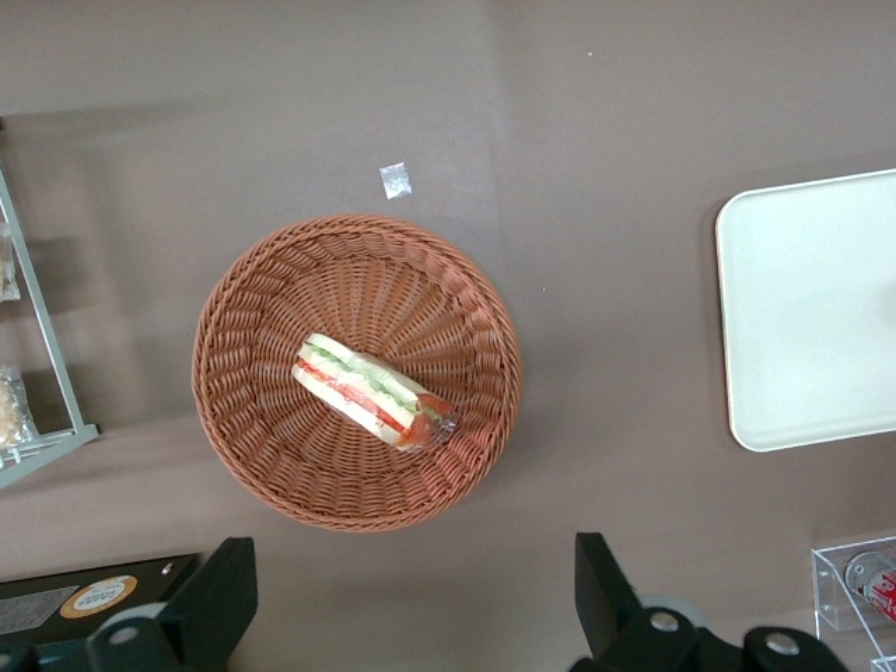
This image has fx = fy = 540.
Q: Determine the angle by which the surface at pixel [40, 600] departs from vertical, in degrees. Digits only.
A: 0
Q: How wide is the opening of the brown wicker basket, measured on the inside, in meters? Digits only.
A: 0.274
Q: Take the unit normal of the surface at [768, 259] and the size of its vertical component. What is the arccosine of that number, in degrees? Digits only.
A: 1
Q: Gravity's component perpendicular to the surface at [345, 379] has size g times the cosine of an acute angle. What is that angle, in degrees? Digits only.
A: 42
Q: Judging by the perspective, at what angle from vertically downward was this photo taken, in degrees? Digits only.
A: 8
